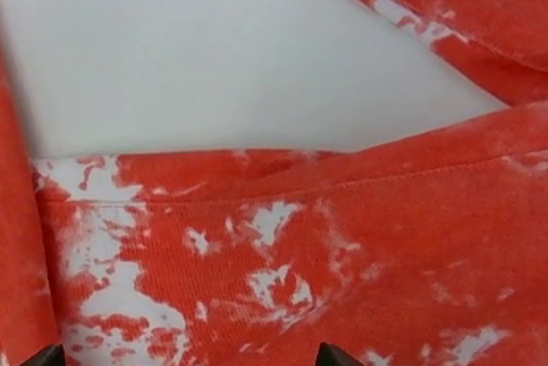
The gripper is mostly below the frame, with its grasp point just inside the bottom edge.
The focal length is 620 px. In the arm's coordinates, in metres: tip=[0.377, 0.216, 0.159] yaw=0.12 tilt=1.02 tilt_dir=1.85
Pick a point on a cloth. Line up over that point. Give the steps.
Cloth: pixel (507, 259)
Going straight down, the gripper lands at: (263, 360)
Gap right in the image ≈ 0.102 m
Gap up in the image ≈ 0.040 m
Image right, in the arm's axes = (cos(yaw), sin(yaw)) = (cos(0.12), sin(0.12)) = (0.993, 0.120)
Image up, in the arm's axes = (-sin(yaw), cos(yaw)) = (-0.120, 0.993)
Move = gap right × image right + gap up × image up = 0.102 × (0.993, 0.120) + 0.040 × (-0.120, 0.993) = (0.096, 0.052) m
Goal = tip + move = (0.377, 0.216) + (0.096, 0.052) = (0.473, 0.268) m
Length of the move = √(0.096² + 0.052²) = 0.109 m
Lined up before moving (within 0.02 m)? 0.109 ≥ 0.02, so no
